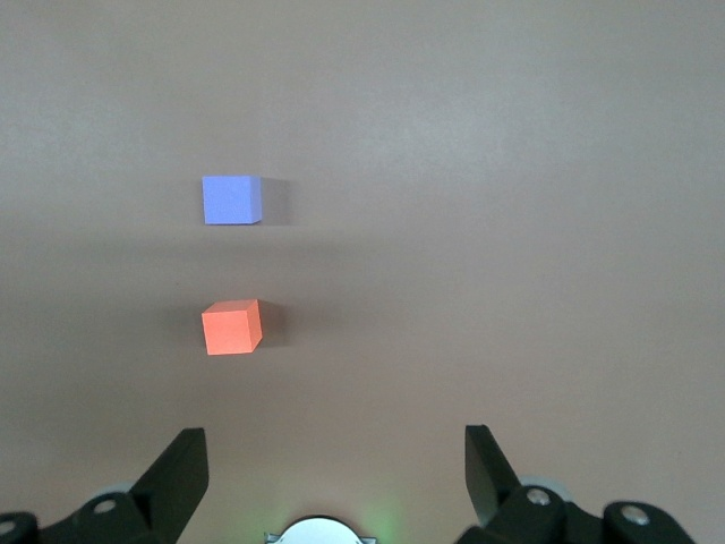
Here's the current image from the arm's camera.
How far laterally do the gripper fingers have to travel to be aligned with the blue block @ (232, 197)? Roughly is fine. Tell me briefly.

153 mm to the left.

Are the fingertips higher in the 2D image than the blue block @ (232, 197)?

No.

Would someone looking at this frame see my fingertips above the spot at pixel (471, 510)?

Yes.

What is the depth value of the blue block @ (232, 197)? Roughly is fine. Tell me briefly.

I'd estimate 554 mm.

